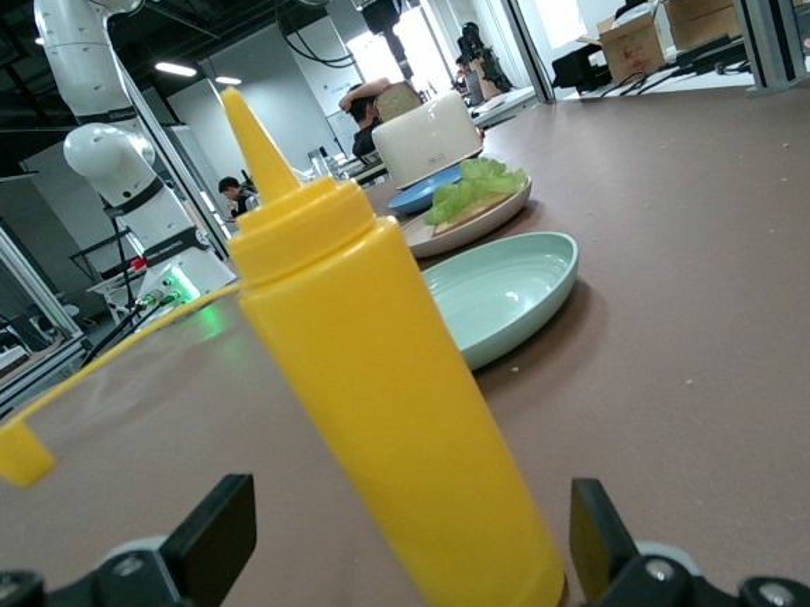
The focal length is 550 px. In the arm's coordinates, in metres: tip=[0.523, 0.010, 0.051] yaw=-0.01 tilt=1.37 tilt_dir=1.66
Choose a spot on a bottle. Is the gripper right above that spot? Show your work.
Bottle: at (381, 376)
Spot straight below the gripper: (418, 489)
Error right in the picture ≈ 0.013 m (measured in the arm's xy plane; from this camera angle, the point appears left of the landing spot)
Error up in the picture ≈ -0.013 m (measured in the arm's xy plane; from this camera angle, the point appears above the landing spot)
Picture right, in the arm's axes = (cos(yaw), sin(yaw)) = (cos(-0.01), sin(-0.01)) = (1.000, -0.010)
Picture up, in the arm's axes = (-sin(yaw), cos(yaw)) = (0.010, 1.000)
Move = error right · picture right + error up · picture up = 0.013 · (1.000, -0.010) + (-0.013) · (0.010, 1.000) = (0.013, -0.013) m
Goal = tip + move = (0.523, 0.010) + (0.013, -0.013) = (0.536, -0.003) m
Length of the move = √(0.013² + (-0.013)²) = 0.018 m
Lined up (within 0.02 m)? 0.018 < 0.02, so yes
